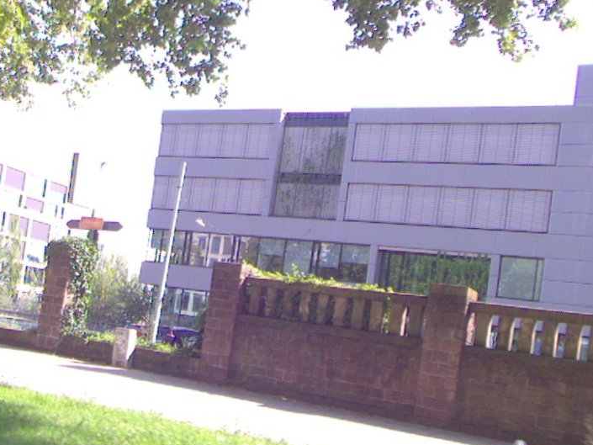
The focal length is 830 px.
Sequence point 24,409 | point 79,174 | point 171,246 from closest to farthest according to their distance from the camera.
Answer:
point 24,409, point 79,174, point 171,246

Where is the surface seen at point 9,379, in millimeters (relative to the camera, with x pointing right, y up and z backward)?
(-4520, -2376, -12545)

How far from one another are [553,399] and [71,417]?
882 cm

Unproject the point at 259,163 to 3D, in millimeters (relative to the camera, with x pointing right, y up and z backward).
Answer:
(-2615, 3843, -57480)

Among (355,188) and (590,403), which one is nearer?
(590,403)

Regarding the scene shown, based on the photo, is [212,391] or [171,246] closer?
[212,391]

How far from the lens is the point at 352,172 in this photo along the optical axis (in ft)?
178

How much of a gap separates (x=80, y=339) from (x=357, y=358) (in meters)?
6.78

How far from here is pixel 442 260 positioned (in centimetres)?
5089

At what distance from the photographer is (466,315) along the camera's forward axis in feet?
50.4

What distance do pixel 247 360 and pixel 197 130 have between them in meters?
44.6

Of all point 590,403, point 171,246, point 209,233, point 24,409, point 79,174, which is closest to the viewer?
point 24,409

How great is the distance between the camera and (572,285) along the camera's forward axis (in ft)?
156

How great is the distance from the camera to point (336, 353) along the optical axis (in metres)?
16.2

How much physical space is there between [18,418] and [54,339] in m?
11.3

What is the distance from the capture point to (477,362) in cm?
1512

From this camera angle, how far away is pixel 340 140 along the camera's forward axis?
55602mm

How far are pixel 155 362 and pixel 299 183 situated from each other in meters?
39.1

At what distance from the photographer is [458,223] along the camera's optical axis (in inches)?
2007

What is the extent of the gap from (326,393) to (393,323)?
184cm

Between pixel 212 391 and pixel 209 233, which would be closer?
pixel 212 391

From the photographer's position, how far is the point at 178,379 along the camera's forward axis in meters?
16.8

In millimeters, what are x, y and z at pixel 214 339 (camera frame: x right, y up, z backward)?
(-1753, -2382, -17303)
